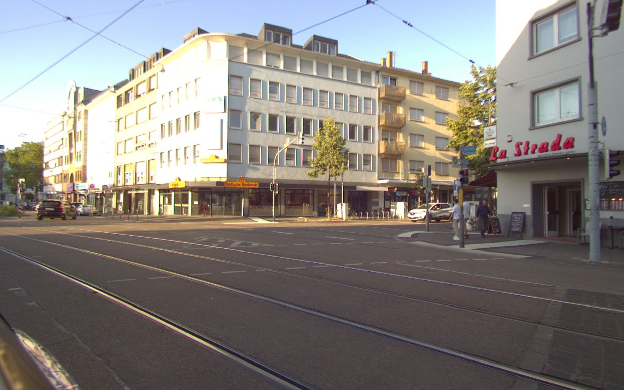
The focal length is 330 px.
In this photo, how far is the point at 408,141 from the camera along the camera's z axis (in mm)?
39163

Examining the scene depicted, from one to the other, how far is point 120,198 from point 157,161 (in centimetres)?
1160

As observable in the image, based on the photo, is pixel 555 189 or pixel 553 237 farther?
pixel 555 189

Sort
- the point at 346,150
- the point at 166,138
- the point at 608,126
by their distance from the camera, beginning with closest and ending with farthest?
1. the point at 608,126
2. the point at 346,150
3. the point at 166,138

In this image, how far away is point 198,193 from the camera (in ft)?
104

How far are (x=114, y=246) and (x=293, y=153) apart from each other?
2337cm

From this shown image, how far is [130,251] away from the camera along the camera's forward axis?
9994 millimetres

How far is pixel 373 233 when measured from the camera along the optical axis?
1802 cm

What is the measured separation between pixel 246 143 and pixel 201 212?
10.4m

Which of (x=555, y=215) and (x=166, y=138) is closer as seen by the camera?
(x=555, y=215)

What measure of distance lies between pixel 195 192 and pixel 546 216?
27652 mm

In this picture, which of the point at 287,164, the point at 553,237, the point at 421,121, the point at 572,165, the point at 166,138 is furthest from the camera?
the point at 421,121

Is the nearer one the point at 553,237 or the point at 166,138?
the point at 553,237

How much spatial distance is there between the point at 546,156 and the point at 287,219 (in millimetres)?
23005

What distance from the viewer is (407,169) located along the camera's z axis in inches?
1539

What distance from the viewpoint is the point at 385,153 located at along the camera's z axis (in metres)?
36.7

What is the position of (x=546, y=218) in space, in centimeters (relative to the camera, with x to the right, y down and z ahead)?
(1035, 101, 1483)

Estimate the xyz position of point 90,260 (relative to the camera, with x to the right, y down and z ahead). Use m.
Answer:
(-5.53, 1.59, 8.33)

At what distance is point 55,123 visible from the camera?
69.4 metres

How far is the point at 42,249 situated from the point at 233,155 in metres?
21.1

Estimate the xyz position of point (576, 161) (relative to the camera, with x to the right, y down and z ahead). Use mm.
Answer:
(10315, -1289, 13123)

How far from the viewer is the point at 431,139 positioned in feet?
133

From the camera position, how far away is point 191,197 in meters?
31.6
